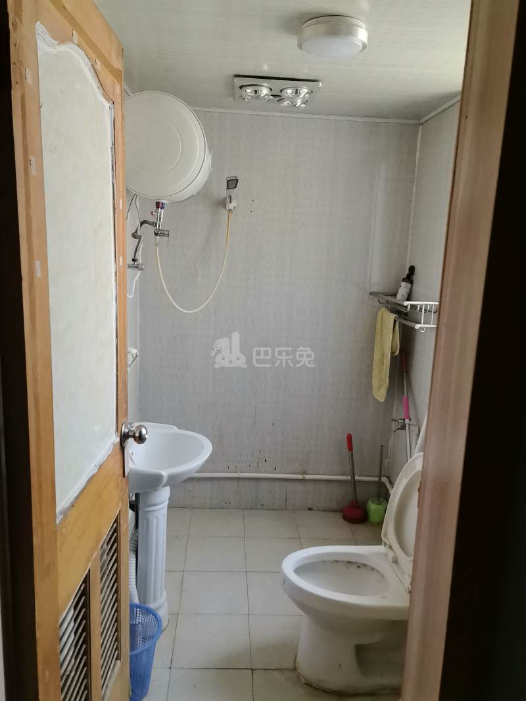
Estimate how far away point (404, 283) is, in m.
2.821
